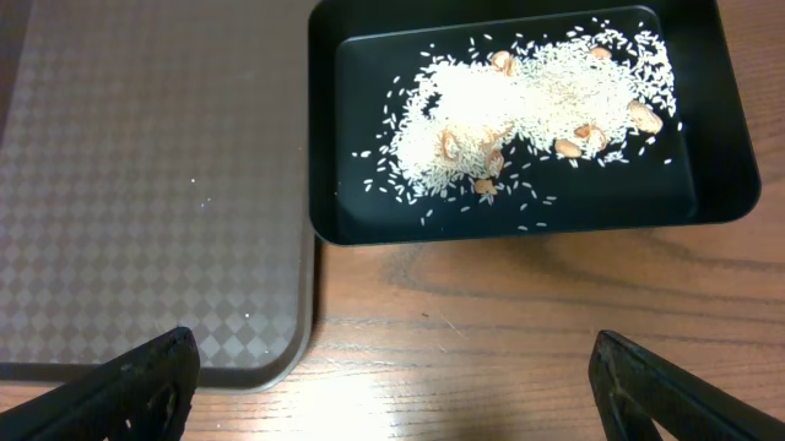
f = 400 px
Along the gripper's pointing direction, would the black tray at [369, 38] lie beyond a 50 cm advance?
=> No.
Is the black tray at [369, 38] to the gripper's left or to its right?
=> left
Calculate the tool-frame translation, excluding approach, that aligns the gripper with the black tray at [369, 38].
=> 1.7 cm to the left; 7.1 cm up.
